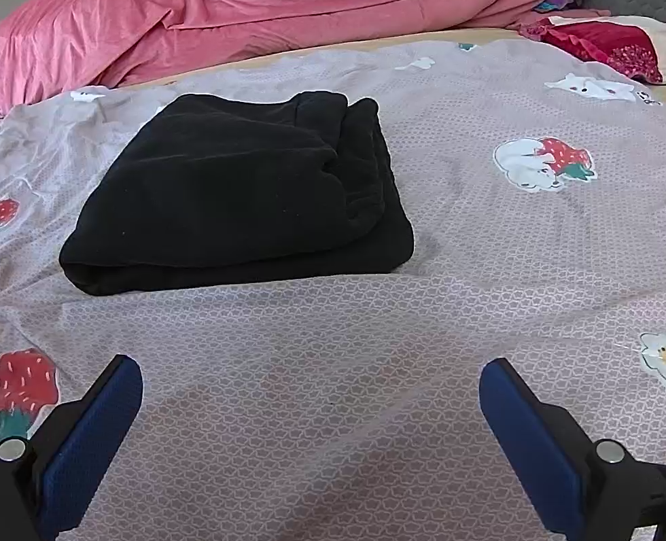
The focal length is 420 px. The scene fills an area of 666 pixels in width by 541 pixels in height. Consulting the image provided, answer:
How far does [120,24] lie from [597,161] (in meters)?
1.035

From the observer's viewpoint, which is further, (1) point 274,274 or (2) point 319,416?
(1) point 274,274

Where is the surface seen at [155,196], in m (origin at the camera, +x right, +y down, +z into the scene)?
(-0.097, -0.040, 0.211)

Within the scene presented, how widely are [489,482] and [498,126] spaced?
1.119ft

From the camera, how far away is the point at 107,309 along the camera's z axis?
220mm

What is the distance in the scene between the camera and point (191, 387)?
17.2cm

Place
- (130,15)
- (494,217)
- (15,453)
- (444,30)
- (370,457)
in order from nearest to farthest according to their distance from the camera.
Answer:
(15,453)
(370,457)
(494,217)
(130,15)
(444,30)

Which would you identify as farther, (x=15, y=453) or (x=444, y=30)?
(x=444, y=30)

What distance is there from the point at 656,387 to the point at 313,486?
0.462 feet

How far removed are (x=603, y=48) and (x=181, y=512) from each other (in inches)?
37.04

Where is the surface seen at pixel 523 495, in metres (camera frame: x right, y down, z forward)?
(0.064, 0.075, 0.114)

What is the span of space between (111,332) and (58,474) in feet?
0.534

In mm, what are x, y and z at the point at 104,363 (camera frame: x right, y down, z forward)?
(-116, 49, 186)

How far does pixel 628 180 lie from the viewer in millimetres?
276

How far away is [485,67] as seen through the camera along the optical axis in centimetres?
55.5

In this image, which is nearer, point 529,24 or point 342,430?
point 342,430

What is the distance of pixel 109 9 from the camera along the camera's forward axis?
2.568 feet

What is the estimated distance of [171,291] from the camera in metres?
0.223

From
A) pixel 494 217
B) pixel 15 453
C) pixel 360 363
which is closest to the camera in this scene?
pixel 15 453

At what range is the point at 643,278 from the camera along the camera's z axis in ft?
0.627

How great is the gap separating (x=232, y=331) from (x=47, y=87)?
1142 mm

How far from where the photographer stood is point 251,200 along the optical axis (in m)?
0.201

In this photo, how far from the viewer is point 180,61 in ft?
2.825
